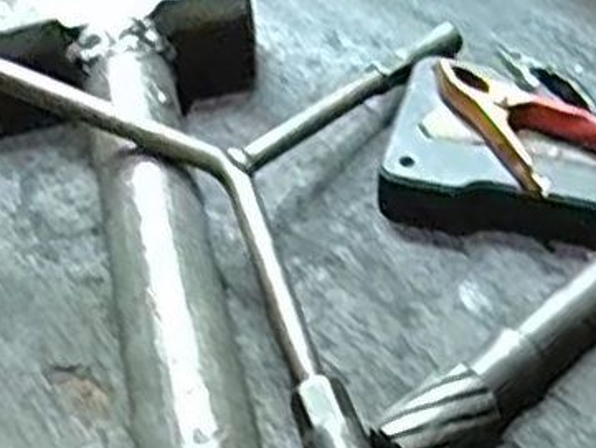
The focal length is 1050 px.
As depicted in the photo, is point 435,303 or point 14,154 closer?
point 435,303

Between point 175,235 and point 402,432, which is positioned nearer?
point 402,432

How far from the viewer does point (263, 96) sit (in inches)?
16.46

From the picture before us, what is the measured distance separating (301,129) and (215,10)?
0.067m

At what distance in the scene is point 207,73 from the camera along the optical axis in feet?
1.345

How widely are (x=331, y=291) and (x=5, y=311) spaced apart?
0.107m

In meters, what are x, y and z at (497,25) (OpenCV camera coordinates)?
(0.086, -0.085, 0.446)

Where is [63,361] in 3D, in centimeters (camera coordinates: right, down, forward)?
(-7.4, 4.3, 33.3)

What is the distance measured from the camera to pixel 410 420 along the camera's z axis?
29.0 cm

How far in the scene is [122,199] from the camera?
33.6cm

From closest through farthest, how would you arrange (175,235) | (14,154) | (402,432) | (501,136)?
(402,432) < (175,235) < (501,136) < (14,154)

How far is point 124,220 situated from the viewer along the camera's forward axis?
33.0cm

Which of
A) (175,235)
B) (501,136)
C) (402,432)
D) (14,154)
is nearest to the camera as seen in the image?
(402,432)

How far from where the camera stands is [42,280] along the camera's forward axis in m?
0.359

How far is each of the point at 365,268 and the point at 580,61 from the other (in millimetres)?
147

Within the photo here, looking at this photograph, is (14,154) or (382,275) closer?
(382,275)

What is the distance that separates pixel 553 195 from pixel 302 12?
0.160m

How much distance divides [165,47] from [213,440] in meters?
0.171

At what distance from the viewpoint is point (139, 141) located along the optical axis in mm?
348

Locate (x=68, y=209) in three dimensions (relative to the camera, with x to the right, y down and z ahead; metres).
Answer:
(-0.083, -0.005, 0.383)

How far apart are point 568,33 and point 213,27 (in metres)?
0.154

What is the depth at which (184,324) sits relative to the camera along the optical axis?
0.298m

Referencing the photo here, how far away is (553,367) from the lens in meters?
0.316
